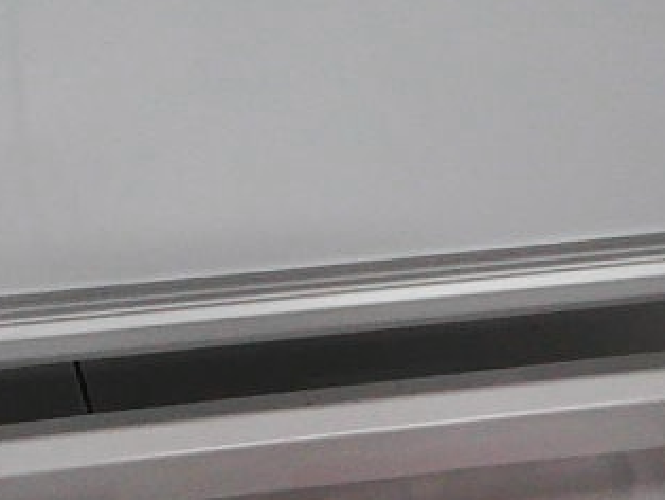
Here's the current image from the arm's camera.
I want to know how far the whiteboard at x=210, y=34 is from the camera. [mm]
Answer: ~219 mm
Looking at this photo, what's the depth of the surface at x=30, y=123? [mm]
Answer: ~227 mm
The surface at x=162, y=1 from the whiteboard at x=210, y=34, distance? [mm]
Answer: ~12 mm
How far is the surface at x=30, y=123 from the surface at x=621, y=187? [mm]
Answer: ~136 mm
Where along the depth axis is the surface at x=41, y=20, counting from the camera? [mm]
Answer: ~214 mm
